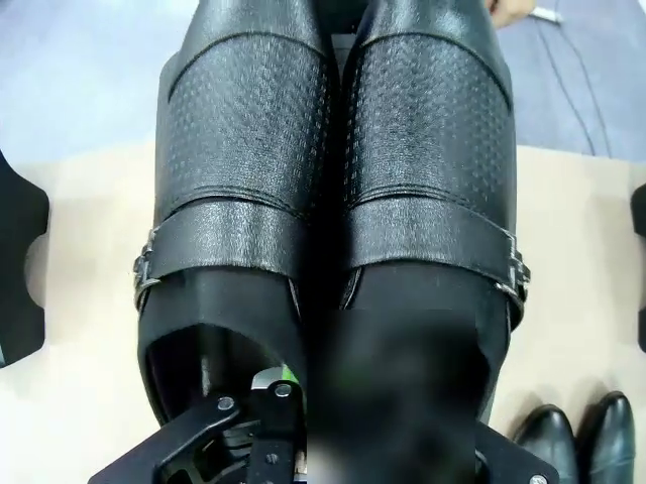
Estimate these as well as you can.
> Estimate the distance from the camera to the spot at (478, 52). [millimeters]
121
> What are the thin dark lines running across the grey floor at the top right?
They look like cables lying on the floor.
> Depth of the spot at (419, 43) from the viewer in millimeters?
117
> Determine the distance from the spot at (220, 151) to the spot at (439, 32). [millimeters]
93
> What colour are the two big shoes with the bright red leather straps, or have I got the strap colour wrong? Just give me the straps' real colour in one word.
Black
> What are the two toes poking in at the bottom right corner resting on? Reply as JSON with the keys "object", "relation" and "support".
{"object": "pair of shoes", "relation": "on", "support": "pale tabletop"}
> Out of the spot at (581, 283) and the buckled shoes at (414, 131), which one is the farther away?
spot at (581, 283)
